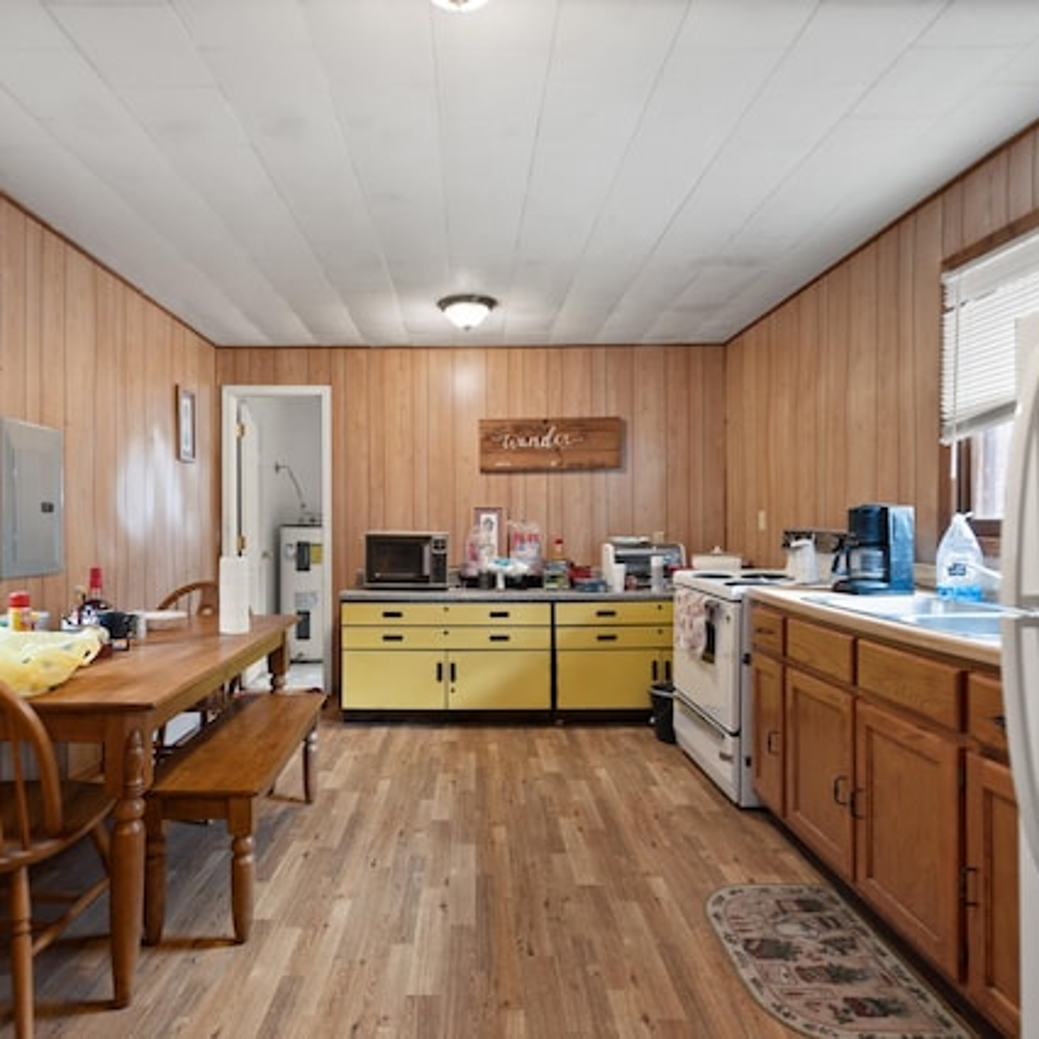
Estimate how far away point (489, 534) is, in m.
4.89
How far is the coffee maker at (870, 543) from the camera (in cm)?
271.1
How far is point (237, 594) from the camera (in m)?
2.64
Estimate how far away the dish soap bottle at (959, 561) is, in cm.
244.7
